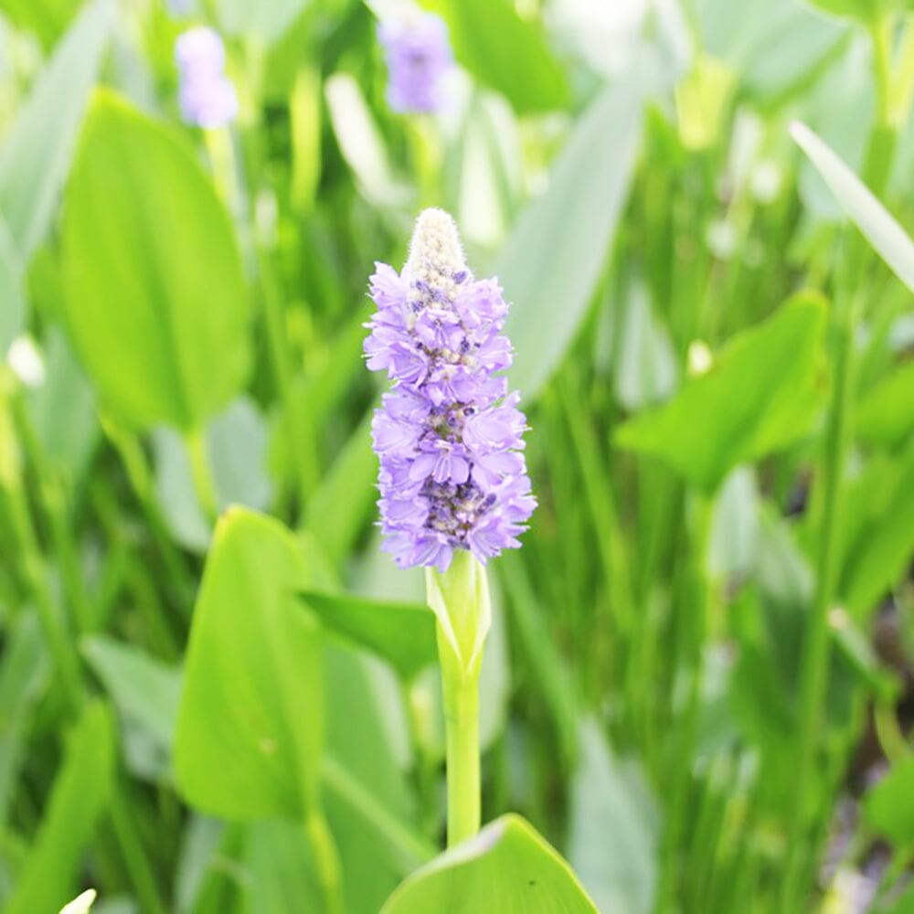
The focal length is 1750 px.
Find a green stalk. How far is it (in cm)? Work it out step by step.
Location: (832, 477)
Edges: (787, 906), (883, 16)
Span in the image = sqrt((883 - 787)^2 + (906 - 16)^2) = 895 px
Actual span: about 27.6 cm
Depth = focal length * actual span / span in the image = 1750 * 27.6 / 895 = 54.0 cm
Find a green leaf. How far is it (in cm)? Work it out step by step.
Location: (151, 272)
Edges: (112, 94), (184, 429)
Span in the image = sqrt((184 - 112)^2 + (429 - 94)^2) = 343 px
Actual span: about 11.4 cm
Depth = focal length * actual span / span in the image = 1750 * 11.4 / 343 = 58.2 cm
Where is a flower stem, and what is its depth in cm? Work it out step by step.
Location: (462, 684)
Edges: (462, 549), (464, 840)
Span in the image = sqrt((464 - 462)^2 + (840 - 549)^2) = 291 px
Actual span: about 6.5 cm
Depth = focal length * actual span / span in the image = 1750 * 6.5 / 291 = 39.1 cm
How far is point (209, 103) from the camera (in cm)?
60.0
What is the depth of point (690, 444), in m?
0.547
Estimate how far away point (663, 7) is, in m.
0.722
